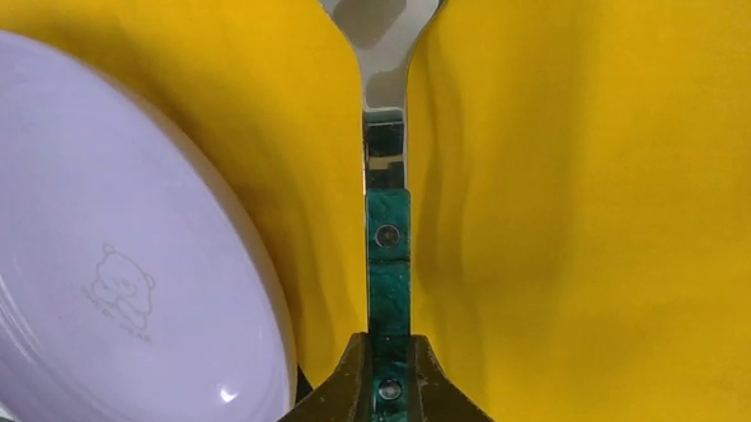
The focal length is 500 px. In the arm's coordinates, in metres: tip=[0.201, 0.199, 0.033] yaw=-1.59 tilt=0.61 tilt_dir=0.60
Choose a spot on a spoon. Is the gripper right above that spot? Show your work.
Spoon: pixel (386, 254)
Where the gripper would land: (416, 319)
Offset right in the image ≈ 0.000 m
Offset up in the image ≈ 0.030 m
Image right, in the arm's axes = (cos(yaw), sin(yaw)) = (cos(-1.59), sin(-1.59)) = (-0.019, -1.000)
Image up, in the arm's axes = (-sin(yaw), cos(yaw)) = (1.000, -0.019)
Move = offset right × image right + offset up × image up = 0.000 × (-0.019, -1.000) + 0.030 × (1.000, -0.019) = (0.030, -0.001) m
New position = tip + move = (0.201, 0.199) + (0.030, -0.001) = (0.231, 0.198) m
Length of the move = √(0.030² + (-0.001)²) = 0.030 m
Lined up (within 0.02 m)? 0.030 ≥ 0.02, so no
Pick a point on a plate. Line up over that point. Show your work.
Plate: pixel (127, 300)
Where the gripper would land: (416, 319)
Offset right in the image ≈ -0.132 m
Offset up in the image ≈ -0.017 m (as if seen from straight overhead; perspective puts the point's pixel above the landing spot)
Image right, in the arm's axes = (cos(yaw), sin(yaw)) = (cos(-1.59), sin(-1.59)) = (-0.019, -1.000)
Image up, in the arm's axes = (-sin(yaw), cos(yaw)) = (1.000, -0.019)
Move = offset right × image right + offset up × image up = -0.132 × (-0.019, -1.000) + (-0.017) × (1.000, -0.019) = (-0.014, 0.132) m
New position = tip + move = (0.201, 0.199) + (-0.014, 0.132) = (0.187, 0.331) m
Length of the move = √((-0.014)² + 0.132²) = 0.133 m
Lined up already (within 0.02 m)? 0.133 ≥ 0.02, so no
